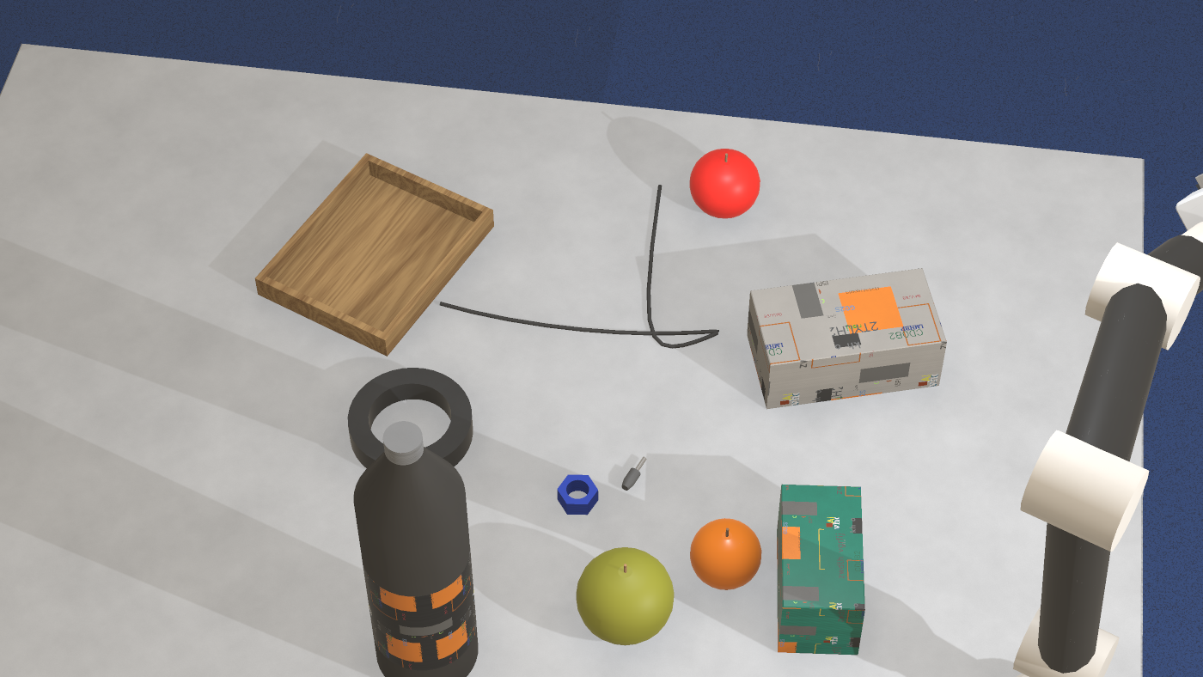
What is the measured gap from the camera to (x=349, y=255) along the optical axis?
7.592 feet

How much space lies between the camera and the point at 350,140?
2.415 metres

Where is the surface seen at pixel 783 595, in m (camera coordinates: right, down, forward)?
(0.153, 0.216, 1.986)

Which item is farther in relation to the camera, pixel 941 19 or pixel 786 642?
pixel 941 19

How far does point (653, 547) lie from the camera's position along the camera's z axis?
210.4cm

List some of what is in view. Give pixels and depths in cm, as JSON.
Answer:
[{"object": "plug", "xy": [632, 476], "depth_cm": 214.0}]

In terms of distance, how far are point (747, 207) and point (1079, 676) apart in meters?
0.646

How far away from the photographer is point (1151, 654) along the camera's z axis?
273.4 centimetres

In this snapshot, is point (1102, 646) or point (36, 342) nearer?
point (1102, 646)

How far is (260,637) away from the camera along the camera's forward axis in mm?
2047

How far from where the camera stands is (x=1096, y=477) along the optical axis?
153.7 cm

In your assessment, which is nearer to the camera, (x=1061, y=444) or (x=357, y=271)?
(x=1061, y=444)

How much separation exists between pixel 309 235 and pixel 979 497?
0.697m

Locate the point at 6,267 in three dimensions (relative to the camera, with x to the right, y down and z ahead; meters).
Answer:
(-0.581, -0.069, 2.310)

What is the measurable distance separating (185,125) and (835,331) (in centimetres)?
72.4

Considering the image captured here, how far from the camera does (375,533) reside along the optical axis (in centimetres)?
183.4

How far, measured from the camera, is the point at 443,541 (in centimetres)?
184.7

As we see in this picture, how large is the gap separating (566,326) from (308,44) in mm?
1237
